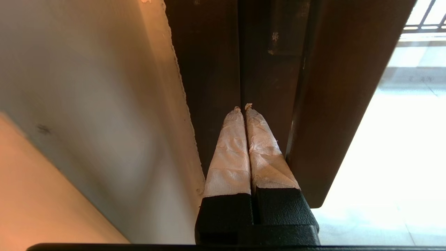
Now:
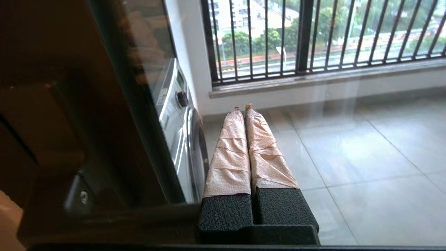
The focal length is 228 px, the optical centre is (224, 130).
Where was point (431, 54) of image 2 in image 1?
out of view
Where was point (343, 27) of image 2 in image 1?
out of view
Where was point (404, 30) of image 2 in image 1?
out of view
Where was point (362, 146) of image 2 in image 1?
[422, 117]
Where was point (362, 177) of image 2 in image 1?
[418, 149]
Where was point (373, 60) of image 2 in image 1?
out of view
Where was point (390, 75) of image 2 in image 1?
out of view
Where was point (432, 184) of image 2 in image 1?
out of view
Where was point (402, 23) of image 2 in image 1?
out of view
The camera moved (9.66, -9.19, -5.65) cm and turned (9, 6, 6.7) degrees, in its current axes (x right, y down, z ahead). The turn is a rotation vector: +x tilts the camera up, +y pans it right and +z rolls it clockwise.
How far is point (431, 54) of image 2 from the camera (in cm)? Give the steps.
Same point in image 1: out of view, so can't triangulate
Estimated depth ≈ 170.6 cm
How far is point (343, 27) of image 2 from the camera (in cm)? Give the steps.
Same point in image 1: out of view, so can't triangulate
Estimated depth ≈ 158.8 cm
